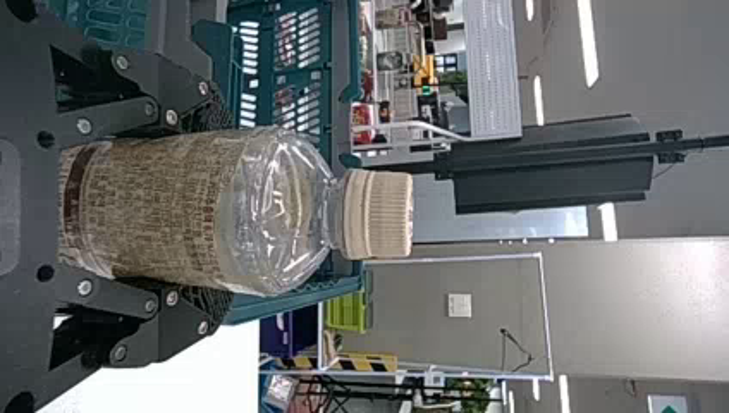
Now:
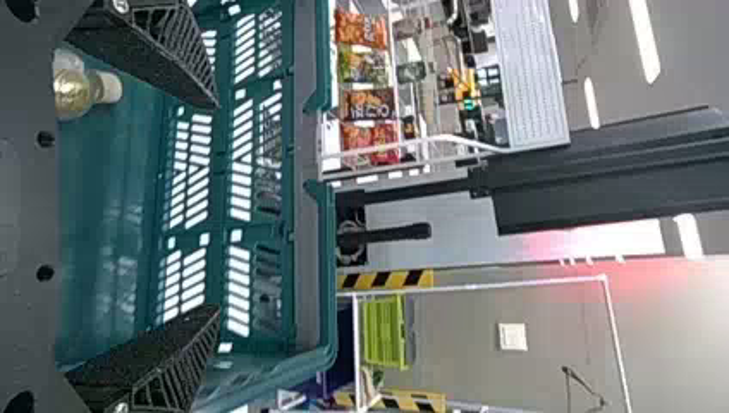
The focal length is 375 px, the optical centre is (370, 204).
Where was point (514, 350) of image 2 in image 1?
[460, 317]
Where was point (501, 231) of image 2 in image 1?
[458, 211]
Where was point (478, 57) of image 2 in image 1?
[438, 44]
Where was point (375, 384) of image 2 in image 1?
[335, 346]
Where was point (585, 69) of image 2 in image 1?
[535, 67]
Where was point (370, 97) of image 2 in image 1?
hidden
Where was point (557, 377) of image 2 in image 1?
[496, 338]
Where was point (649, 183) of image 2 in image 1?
[581, 175]
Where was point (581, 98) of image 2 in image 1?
[531, 95]
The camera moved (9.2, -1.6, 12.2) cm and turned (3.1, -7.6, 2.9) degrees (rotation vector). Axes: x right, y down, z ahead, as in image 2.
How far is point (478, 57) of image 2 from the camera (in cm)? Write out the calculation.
In image 1: (438, 44)
Lens distortion: small
Without the rotation = (438, 44) rotated by (-3.1, 7.6, -2.9) degrees = (481, 58)
Disparity in x = 481 - 478 = 3 px, too small to triangulate
Depth ≈ 854.1 cm
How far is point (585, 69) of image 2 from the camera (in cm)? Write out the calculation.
In image 1: (535, 67)
Lens distortion: small
Without the rotation = (535, 67) rotated by (-3.1, 7.6, -2.9) degrees = (587, 71)
Disparity in x = 587 - 585 = 2 px, too small to triangulate
Depth ≈ 585.6 cm
